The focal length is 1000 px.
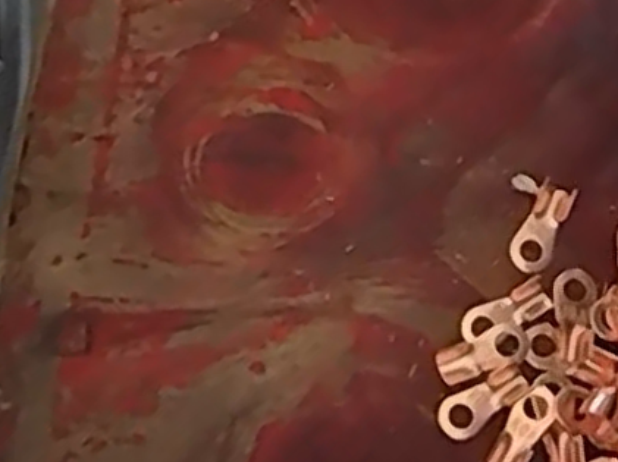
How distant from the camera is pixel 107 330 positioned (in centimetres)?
26.1

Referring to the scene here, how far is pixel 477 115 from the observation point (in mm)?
277

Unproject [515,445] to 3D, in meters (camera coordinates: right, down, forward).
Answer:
(0.053, 0.055, 0.252)

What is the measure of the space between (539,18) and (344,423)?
0.423 feet

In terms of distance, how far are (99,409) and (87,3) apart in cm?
11.4

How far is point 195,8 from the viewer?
0.29m

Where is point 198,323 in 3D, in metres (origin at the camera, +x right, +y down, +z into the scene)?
(-0.029, 0.024, 0.263)

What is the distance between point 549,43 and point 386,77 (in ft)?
0.16

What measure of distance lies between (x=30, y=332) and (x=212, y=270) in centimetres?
4.9

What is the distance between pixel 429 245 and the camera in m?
0.27

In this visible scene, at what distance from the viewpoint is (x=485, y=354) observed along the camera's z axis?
259 mm

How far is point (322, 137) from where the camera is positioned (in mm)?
275

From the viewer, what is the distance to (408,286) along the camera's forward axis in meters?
0.27

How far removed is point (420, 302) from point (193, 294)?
6.0 centimetres

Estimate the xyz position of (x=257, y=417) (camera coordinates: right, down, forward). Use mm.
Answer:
(-13, 47, 256)

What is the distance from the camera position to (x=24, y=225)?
269 millimetres

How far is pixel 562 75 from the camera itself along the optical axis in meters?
0.28

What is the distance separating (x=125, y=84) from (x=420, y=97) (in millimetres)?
82
